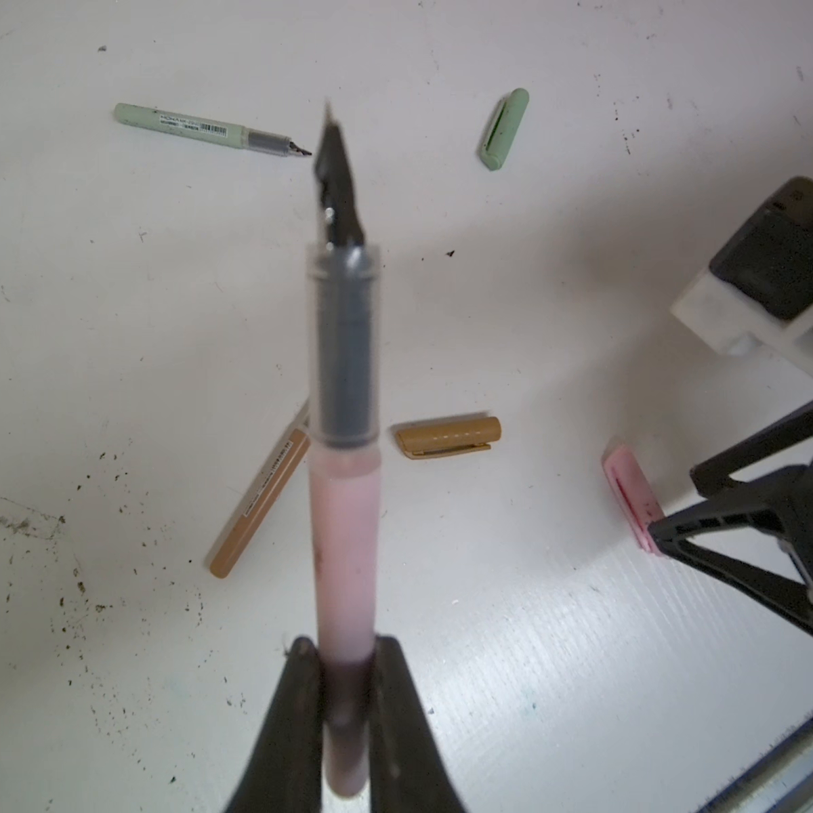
To line the gripper up with the pink pen located at column 343, row 534, it should move 0 cm left and 4 cm up.
The brown cap located at column 448, row 438 lies roughly 16 cm from the fingertips.
The brown pen located at column 261, row 507 sits 15 cm from the gripper's fingertips.
